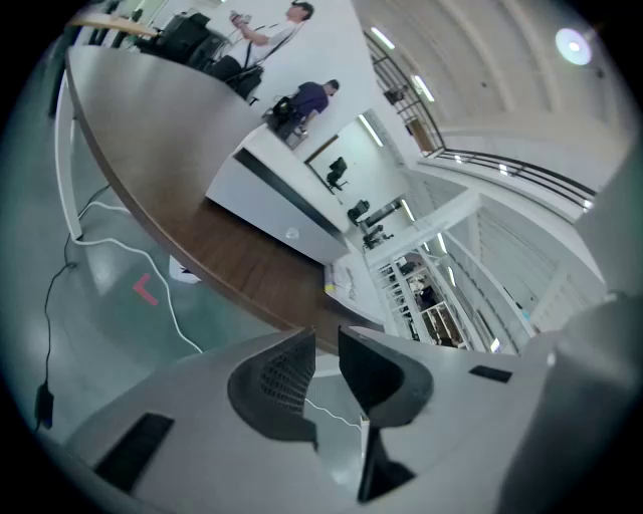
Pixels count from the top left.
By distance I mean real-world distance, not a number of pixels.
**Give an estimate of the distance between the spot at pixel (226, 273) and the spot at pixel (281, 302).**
0.3 ft

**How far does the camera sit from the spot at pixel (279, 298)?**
0.6 ft

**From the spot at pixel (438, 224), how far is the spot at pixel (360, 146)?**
11.4 ft

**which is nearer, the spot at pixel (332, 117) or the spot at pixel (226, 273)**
the spot at pixel (226, 273)

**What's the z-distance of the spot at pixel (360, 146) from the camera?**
12.7 ft

